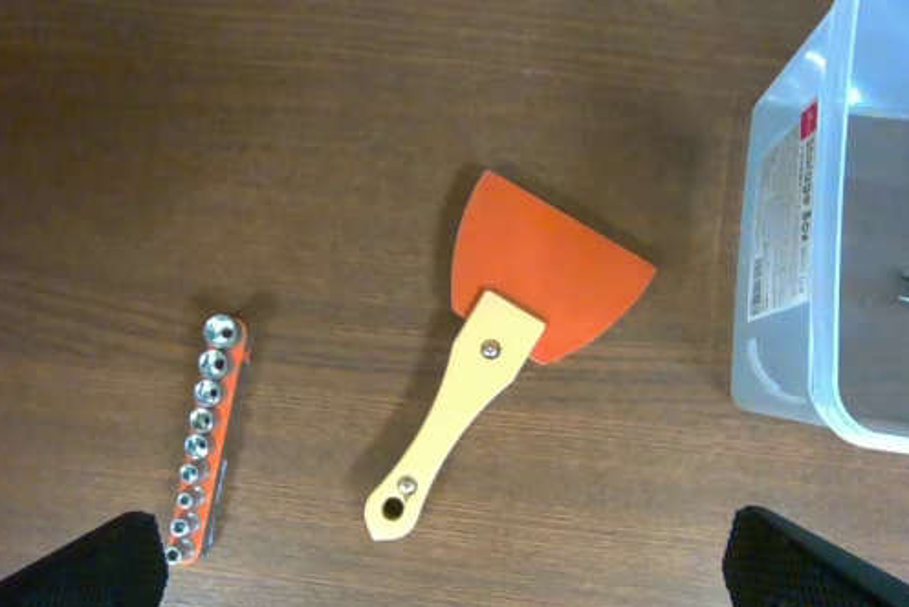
Can you confirm whether the gripper is to the right of the wooden handle?
a. No
b. Yes
Answer: a
Is the orange scraper currently to the right of your hand?
a. Yes
b. No
Answer: a
